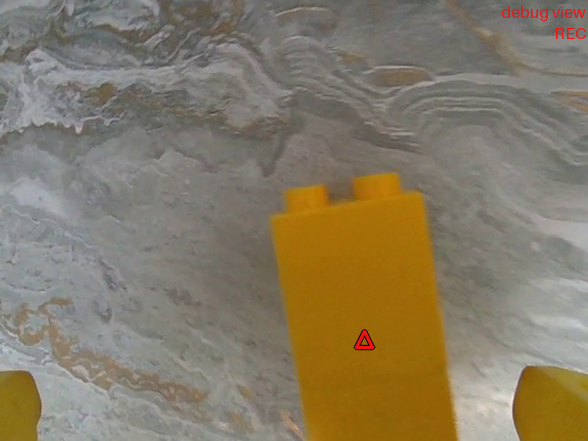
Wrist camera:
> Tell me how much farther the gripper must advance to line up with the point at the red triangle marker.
That'd be 0.6 in.
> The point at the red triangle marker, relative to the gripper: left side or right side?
Right!
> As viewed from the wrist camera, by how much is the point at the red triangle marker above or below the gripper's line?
That's 0.1 in up, gripper frame.
